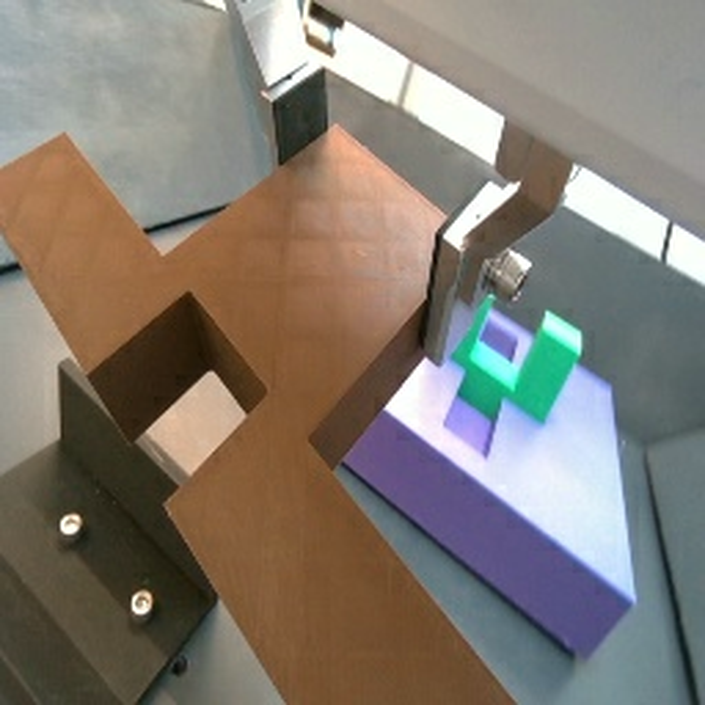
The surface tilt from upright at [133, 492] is 2 deg.
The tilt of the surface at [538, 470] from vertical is 89 deg.
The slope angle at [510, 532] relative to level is 90 deg.
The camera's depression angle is 31 deg.
